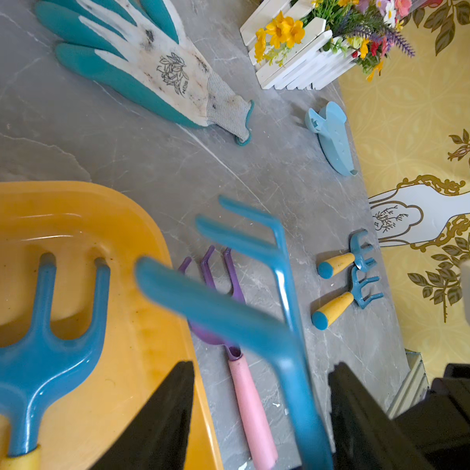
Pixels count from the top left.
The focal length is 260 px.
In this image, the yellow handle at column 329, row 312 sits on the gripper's right.
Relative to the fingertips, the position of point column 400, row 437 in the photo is lower.
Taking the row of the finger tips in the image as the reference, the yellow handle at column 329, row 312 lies above it.
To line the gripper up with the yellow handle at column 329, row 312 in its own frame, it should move 4 inches right and 7 inches down.
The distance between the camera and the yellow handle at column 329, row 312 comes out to 15 inches.
